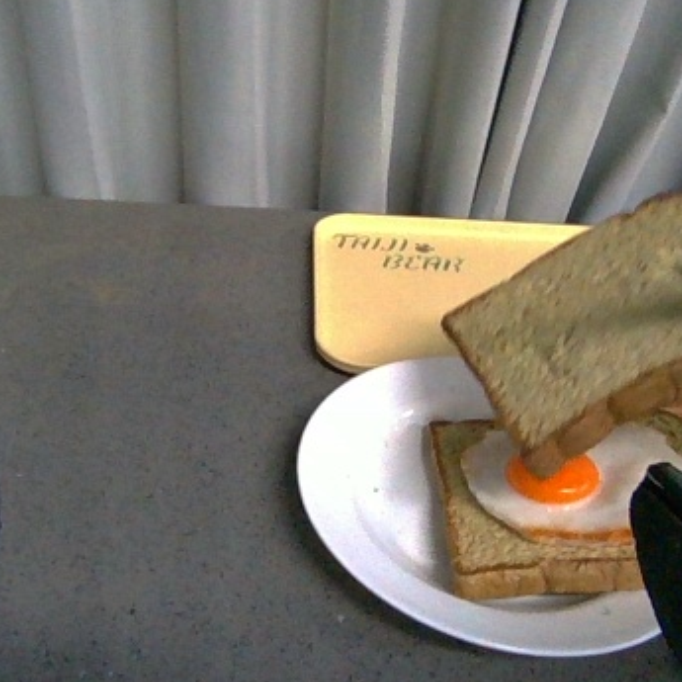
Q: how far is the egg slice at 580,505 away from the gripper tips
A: 32.2 cm, roughly.
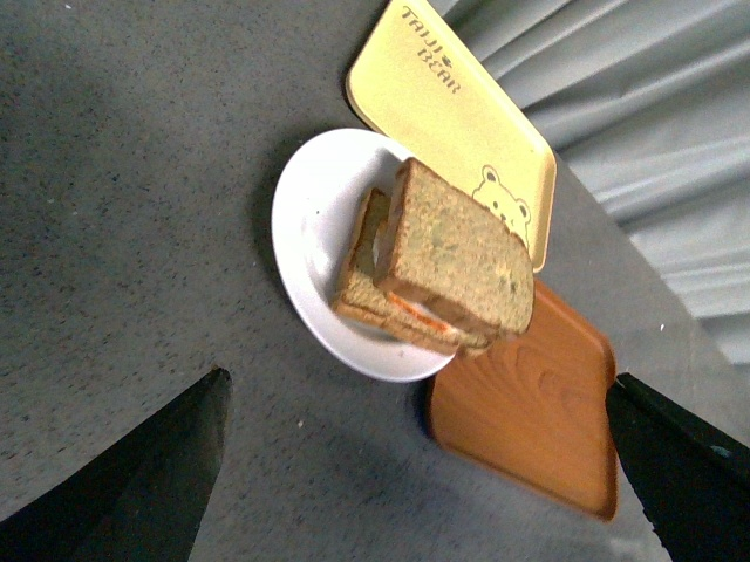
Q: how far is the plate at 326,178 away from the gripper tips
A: 26.8 cm, roughly.
